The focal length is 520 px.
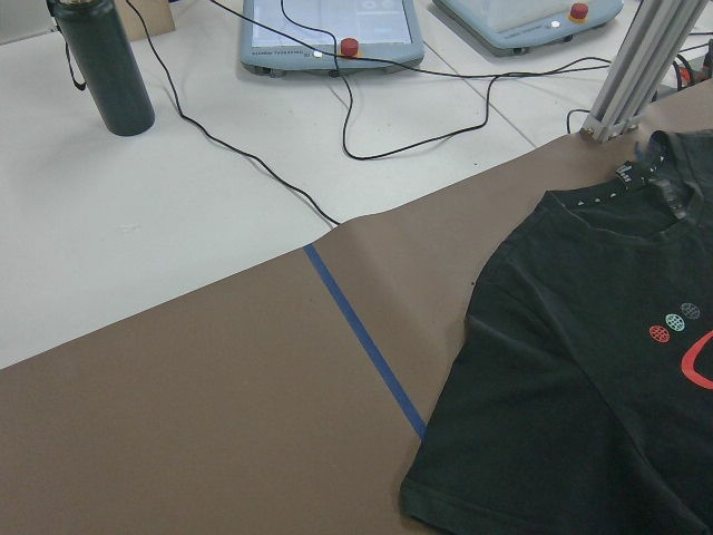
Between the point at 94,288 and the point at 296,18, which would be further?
the point at 296,18

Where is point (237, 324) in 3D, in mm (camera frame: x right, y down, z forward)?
(-107, 49, 465)

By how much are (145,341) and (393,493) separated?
0.807ft

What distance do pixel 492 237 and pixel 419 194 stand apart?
7.59 inches

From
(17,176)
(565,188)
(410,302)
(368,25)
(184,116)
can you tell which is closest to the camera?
(410,302)

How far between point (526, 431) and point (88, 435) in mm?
348

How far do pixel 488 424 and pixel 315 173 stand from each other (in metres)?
0.43

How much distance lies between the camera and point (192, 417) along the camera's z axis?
0.42 meters

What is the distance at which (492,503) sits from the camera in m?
0.39

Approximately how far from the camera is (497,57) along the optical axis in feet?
2.91

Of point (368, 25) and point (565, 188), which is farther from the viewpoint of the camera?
point (368, 25)

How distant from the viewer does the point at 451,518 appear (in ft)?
1.24

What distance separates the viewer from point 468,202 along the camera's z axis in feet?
1.83

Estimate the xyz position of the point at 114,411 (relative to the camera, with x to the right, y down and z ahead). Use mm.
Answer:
(-197, 114, 419)

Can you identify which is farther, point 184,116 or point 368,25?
point 368,25

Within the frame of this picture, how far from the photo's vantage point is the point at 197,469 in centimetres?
39.6

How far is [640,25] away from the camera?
50.6 cm

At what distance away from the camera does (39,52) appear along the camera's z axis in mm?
857

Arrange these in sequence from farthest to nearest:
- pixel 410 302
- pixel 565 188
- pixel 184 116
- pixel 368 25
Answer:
pixel 368 25 → pixel 184 116 → pixel 565 188 → pixel 410 302

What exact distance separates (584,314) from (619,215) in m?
0.14

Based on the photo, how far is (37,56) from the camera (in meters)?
0.85

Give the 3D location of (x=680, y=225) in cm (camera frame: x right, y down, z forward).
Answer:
(33.7, -4.7, 53.9)

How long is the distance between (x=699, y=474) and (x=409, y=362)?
0.24 meters
